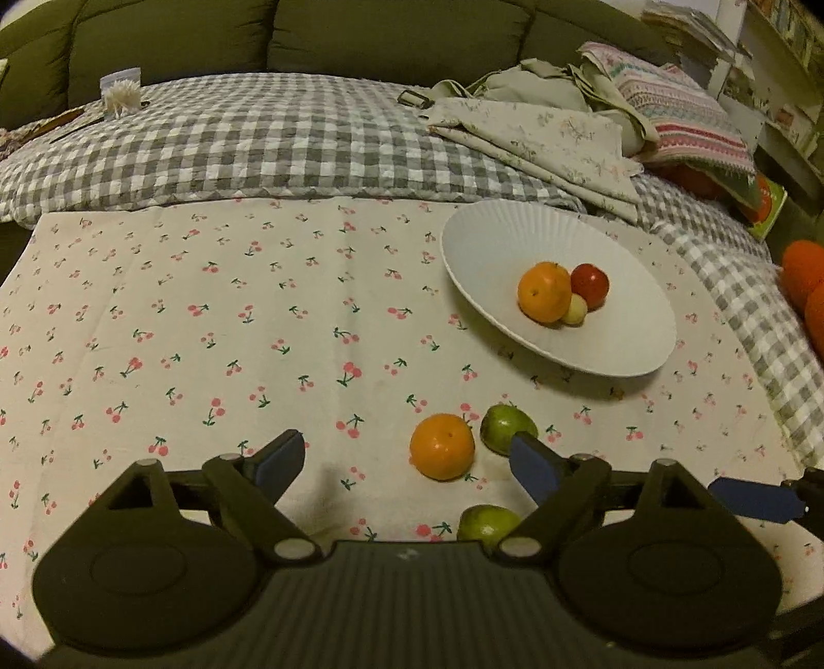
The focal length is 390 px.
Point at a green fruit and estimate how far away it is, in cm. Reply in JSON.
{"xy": [502, 421], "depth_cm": 20.5}
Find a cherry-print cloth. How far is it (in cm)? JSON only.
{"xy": [181, 335], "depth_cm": 23.5}
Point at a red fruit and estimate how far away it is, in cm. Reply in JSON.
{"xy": [590, 282], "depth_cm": 29.2}
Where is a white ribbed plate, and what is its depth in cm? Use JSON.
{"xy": [490, 240], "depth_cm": 32.4}
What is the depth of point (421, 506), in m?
0.186
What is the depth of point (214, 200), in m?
0.343
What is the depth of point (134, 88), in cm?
38.0
